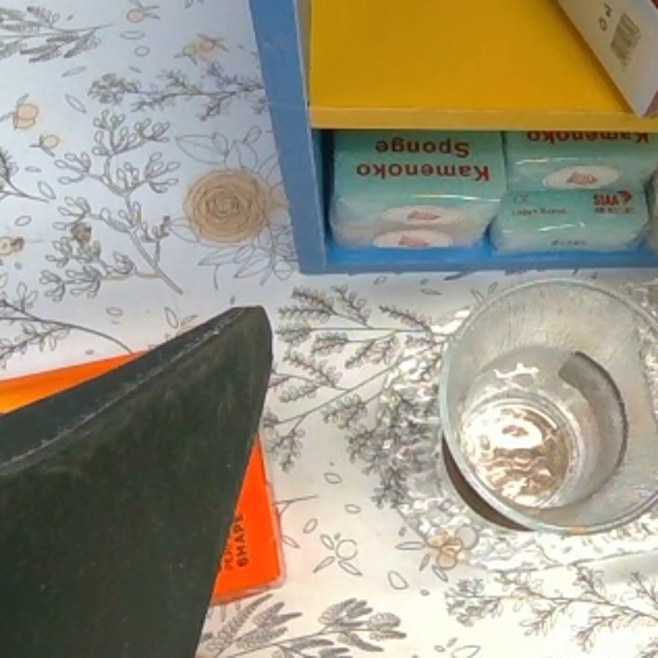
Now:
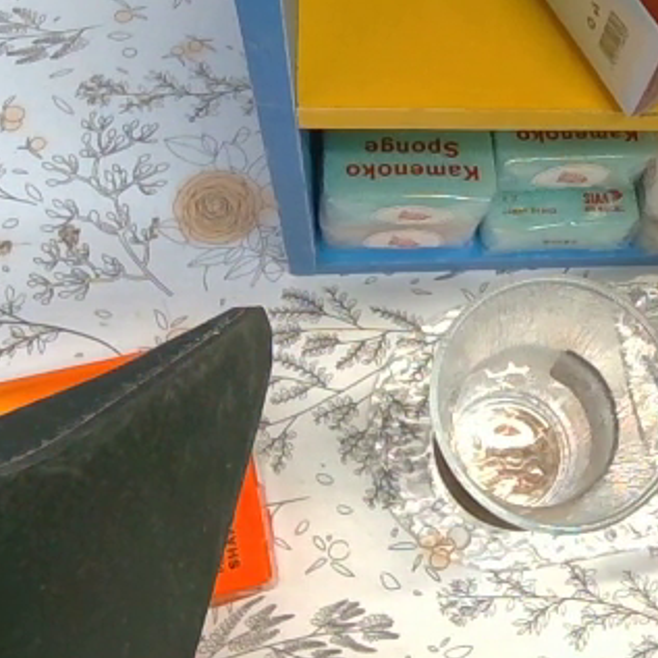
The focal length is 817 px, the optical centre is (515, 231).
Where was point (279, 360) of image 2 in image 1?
[287, 358]
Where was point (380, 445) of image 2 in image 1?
[389, 444]
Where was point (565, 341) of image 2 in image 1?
[574, 342]
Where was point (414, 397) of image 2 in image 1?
[422, 397]
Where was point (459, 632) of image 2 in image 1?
[466, 632]
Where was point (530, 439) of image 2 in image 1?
[538, 439]
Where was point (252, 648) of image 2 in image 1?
[259, 646]
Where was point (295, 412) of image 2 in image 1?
[304, 410]
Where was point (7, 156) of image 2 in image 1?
[20, 154]
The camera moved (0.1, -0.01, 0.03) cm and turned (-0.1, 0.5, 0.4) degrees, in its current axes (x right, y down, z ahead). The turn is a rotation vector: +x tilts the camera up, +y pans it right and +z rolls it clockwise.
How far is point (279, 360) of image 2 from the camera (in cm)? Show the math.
Match in image 1: (287, 358)
Lens distortion: small
Corrected for the turn = (287, 358) rotated by (0.1, -0.5, -0.4) degrees = (280, 358)
Parallax in y = 358 - 360 = -2 px, too small to triangulate
Estimated depth ≈ 35.9 cm
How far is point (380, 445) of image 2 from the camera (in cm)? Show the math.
Match in image 1: (389, 444)
Lens distortion: small
Corrected for the turn = (389, 444) rotated by (0.1, -0.5, -0.4) degrees = (383, 444)
Parallax in x = 383 - 380 = 3 px, too small to triangulate
Estimated depth ≈ 35.1 cm
